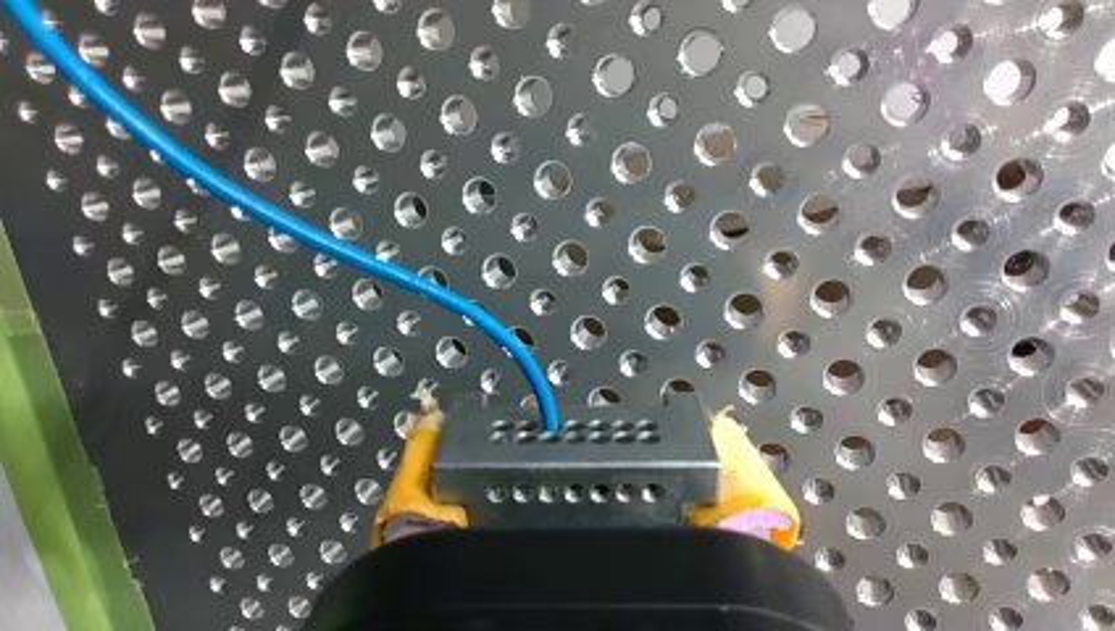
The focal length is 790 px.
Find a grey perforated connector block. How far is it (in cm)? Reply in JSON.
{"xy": [616, 471], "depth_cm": 11.3}
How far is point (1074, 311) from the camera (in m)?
0.174
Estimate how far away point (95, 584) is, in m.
0.290
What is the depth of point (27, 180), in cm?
23.8
